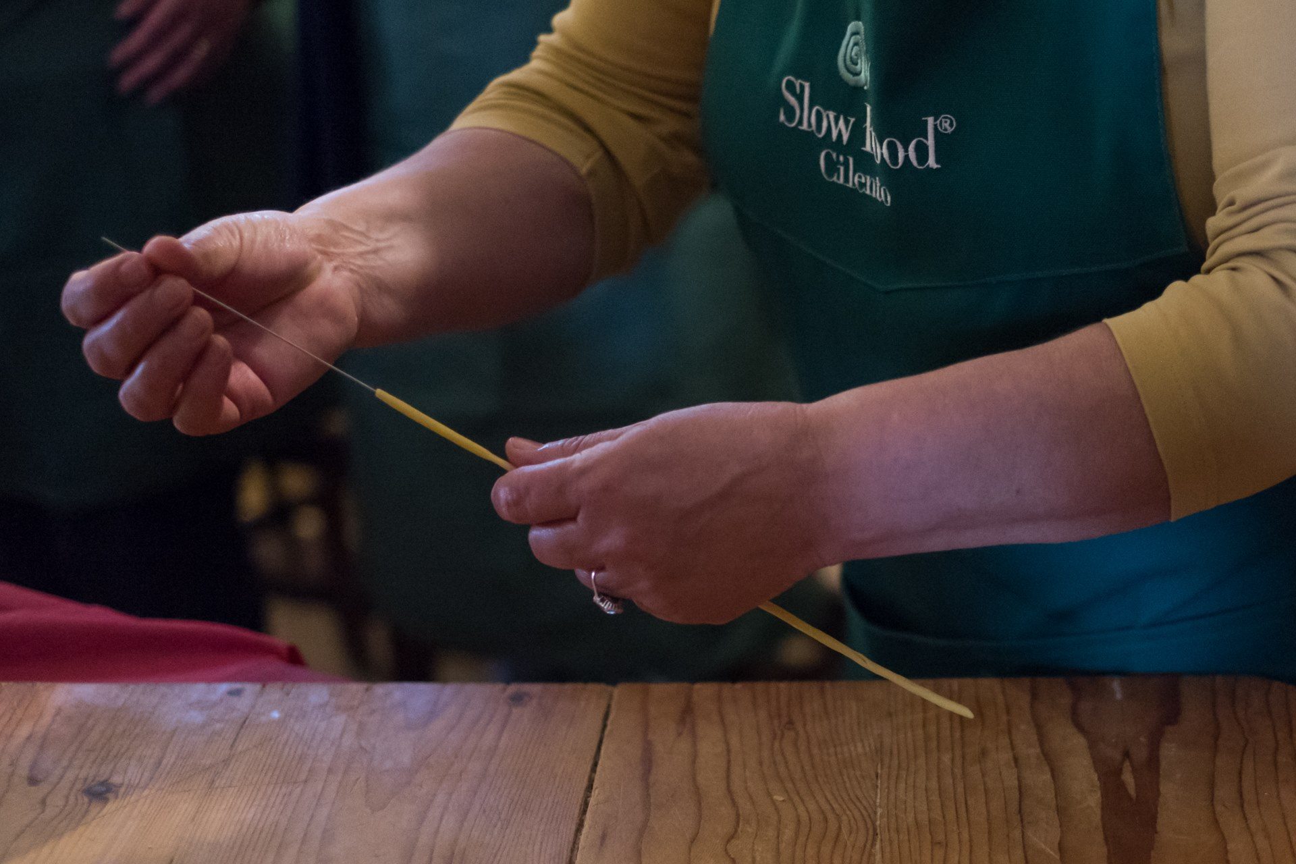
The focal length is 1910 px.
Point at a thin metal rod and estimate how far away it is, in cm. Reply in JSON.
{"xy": [260, 325], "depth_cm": 70.1}
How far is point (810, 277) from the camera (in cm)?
77.4
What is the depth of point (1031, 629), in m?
0.78
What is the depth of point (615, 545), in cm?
66.1
